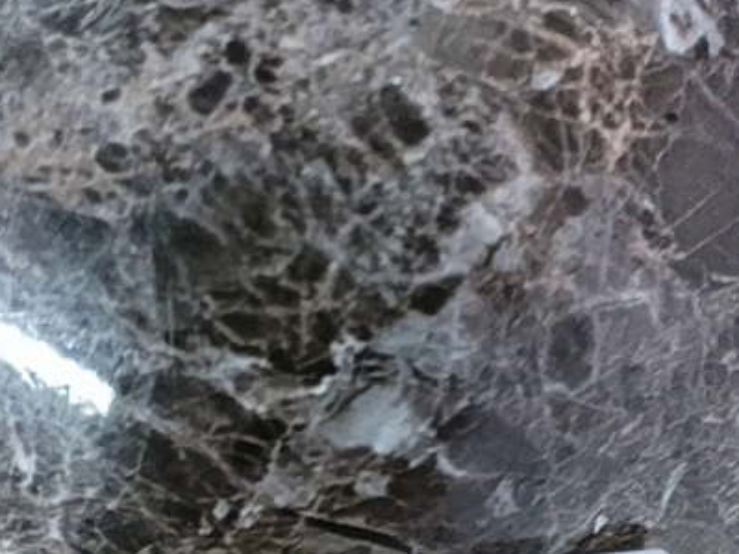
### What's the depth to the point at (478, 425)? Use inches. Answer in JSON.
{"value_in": 3.4}

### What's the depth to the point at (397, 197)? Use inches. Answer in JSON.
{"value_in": 3.0}

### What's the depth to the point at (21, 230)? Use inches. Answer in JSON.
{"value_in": 2.8}

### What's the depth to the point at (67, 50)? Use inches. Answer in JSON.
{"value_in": 2.6}

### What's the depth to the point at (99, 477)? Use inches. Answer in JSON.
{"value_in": 3.2}

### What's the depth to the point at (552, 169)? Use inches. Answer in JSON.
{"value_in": 3.1}

